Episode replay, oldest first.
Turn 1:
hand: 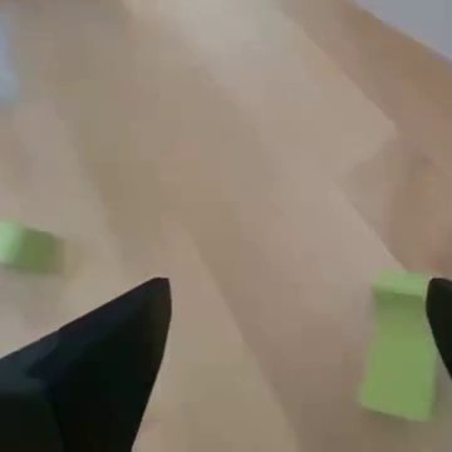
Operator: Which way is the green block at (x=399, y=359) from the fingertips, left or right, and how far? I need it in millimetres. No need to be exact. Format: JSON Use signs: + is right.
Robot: {"right_mm": 53}
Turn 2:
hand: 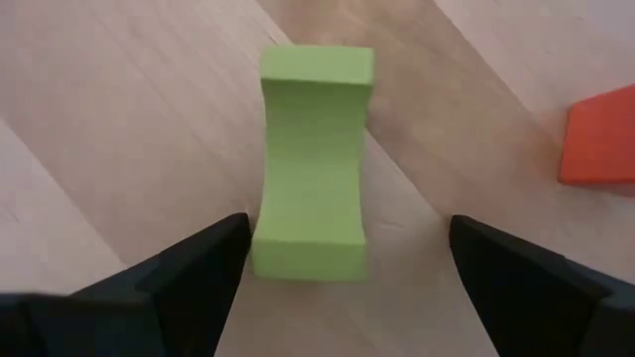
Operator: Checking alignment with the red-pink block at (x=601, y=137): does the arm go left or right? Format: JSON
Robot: {"value": "right"}
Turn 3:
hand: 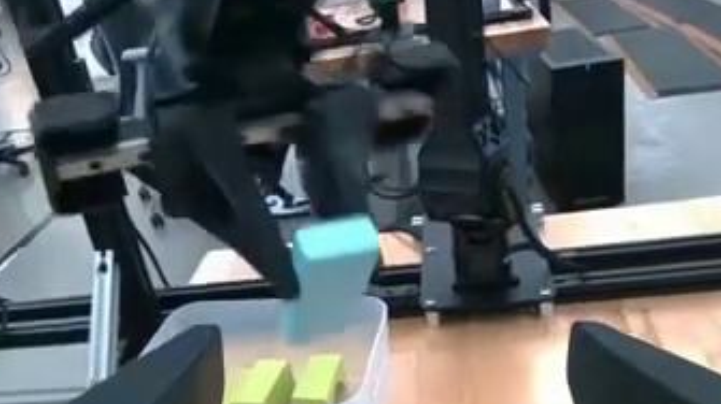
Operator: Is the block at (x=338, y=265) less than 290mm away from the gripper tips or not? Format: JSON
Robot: {"value": true}
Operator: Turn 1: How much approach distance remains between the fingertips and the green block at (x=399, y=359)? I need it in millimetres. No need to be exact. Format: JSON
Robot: {"value_mm": 53}
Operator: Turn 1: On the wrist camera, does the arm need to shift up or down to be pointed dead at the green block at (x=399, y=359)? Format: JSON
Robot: {"value": "down"}
